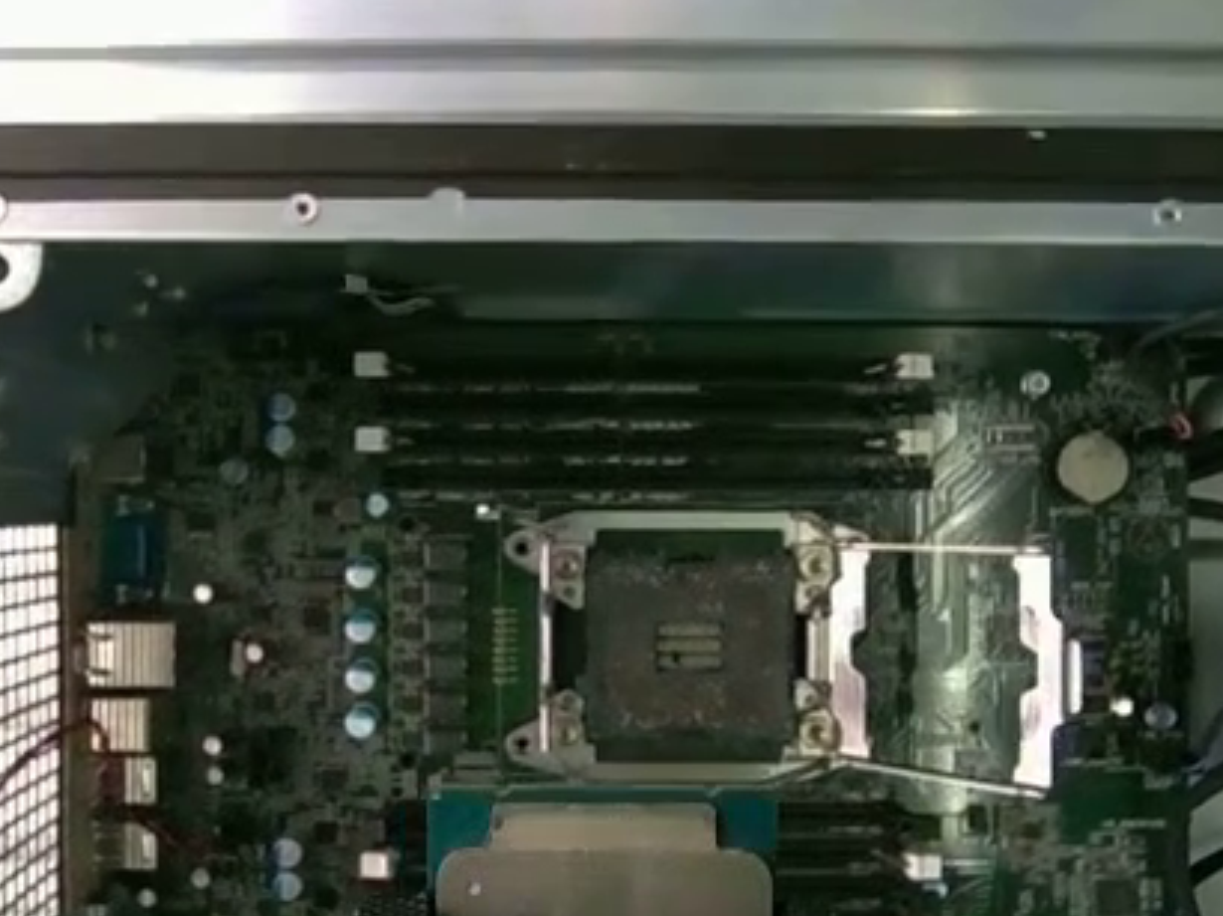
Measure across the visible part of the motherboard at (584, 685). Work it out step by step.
Real size ≈ 30.2 cm
Opposite edges: (87, 675), (1182, 698)
Size in pixels = √((1182 - 87)² + (698 - 675)²) = 1095 px
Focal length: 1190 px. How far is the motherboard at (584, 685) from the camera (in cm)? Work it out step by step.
Depth = focal length · real size / size in pixels = 1190 · 30.2 / 1095 = 32.8 cm
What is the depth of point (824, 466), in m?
0.334
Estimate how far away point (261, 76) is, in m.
0.359
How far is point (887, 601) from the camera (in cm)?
33.4
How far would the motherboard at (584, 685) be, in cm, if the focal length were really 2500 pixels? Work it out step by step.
Depth = focal length · real size / size in pixels = 2500 · 30.2 / 1095 = 68.9 cm
